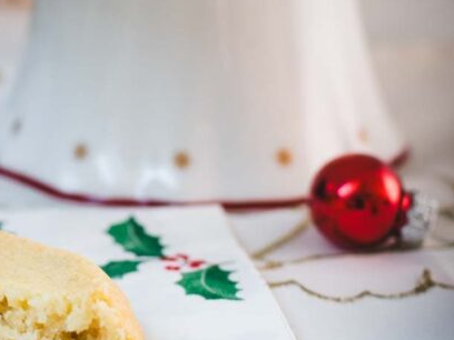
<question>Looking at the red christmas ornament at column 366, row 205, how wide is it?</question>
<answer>approx. 1.7 cm</answer>
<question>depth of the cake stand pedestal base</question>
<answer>approx. 39.1 cm</answer>
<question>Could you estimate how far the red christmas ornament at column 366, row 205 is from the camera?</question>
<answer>approx. 36.7 cm</answer>
